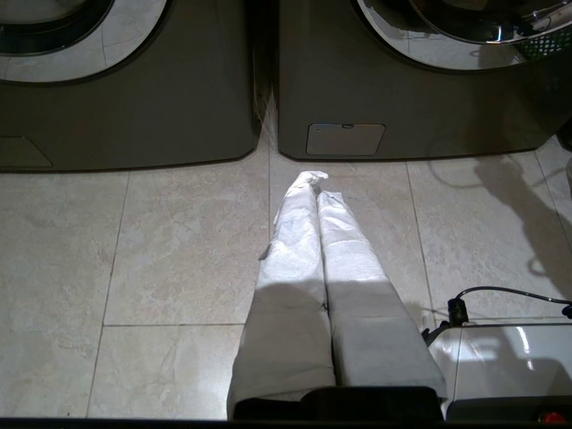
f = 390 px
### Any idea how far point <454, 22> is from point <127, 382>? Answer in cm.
About 89.1 cm

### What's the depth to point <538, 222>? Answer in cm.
About 92.2 cm

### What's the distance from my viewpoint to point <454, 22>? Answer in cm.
About 62.6 cm

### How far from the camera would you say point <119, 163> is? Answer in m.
About 0.949 m

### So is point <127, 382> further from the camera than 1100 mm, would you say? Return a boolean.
False

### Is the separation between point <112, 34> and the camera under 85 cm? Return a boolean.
True

